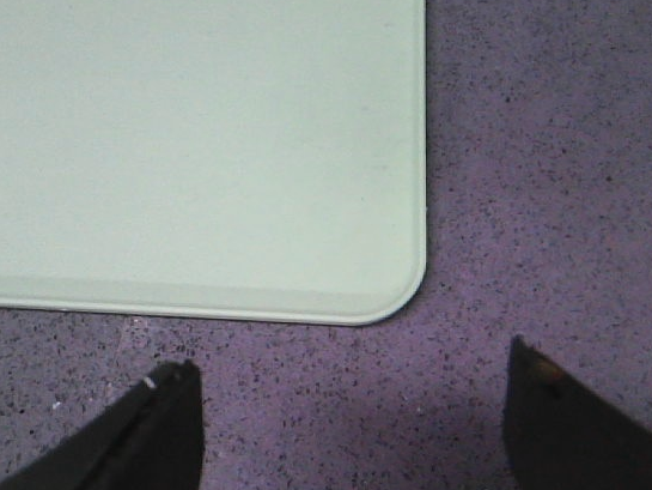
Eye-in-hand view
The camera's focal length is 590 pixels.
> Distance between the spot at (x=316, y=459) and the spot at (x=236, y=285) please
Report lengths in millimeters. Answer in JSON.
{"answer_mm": 87}
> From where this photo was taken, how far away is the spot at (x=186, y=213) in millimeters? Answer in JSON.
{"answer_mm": 301}
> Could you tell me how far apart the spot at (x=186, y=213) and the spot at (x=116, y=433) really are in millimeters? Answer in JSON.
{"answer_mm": 222}
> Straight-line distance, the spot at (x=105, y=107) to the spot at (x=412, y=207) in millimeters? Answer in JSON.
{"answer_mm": 178}
